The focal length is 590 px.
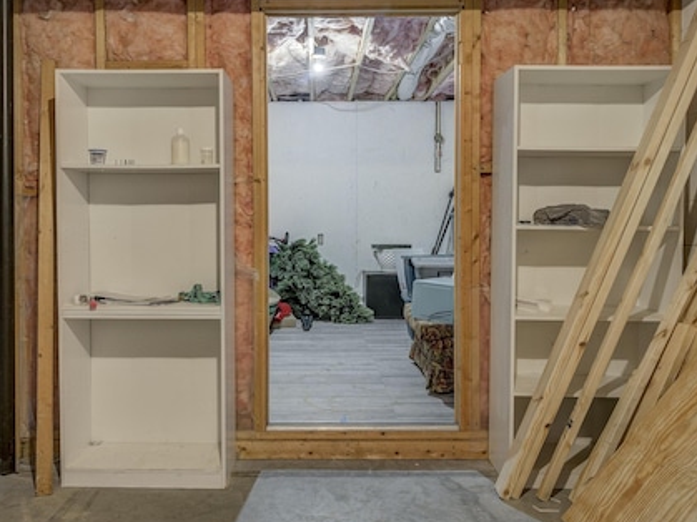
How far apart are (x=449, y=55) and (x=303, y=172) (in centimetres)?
256

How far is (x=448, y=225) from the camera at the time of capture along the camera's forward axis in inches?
296

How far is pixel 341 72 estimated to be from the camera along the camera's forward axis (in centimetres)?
605

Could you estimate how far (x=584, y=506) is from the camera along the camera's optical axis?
228 cm

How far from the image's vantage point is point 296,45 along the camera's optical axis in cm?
505

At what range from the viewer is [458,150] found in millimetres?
2798

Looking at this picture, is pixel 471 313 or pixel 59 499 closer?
pixel 59 499

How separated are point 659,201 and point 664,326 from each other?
0.69 metres

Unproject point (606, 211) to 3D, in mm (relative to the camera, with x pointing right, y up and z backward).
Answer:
(1101, 215, -2639)

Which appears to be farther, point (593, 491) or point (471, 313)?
point (471, 313)

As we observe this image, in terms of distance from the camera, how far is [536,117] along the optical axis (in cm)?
277

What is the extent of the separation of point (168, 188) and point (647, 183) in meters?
2.01

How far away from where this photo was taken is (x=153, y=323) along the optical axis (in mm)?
2758

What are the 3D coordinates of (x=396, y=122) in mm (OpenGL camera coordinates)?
(598, 1768, -7533)

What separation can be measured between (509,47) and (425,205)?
481 centimetres

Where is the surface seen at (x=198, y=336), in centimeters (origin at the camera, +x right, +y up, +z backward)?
(-71, -36, -278)

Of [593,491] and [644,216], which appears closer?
[593,491]

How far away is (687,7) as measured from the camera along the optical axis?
2738 mm

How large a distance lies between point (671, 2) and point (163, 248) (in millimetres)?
2590

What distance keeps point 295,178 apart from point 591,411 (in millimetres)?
5236

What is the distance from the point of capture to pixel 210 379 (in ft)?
9.17
